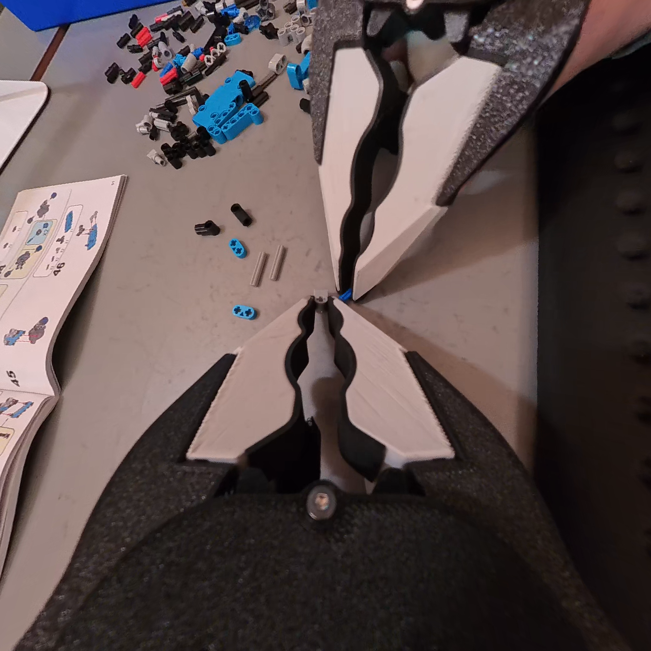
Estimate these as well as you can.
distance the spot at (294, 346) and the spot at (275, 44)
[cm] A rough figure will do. about 29 centimetres
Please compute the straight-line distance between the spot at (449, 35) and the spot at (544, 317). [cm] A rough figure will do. about 12 centimetres
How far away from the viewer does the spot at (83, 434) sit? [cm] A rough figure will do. about 18 centimetres
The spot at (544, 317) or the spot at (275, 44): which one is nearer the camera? the spot at (544, 317)
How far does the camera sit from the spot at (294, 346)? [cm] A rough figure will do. about 10 centimetres
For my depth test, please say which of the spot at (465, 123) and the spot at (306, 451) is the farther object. the spot at (306, 451)
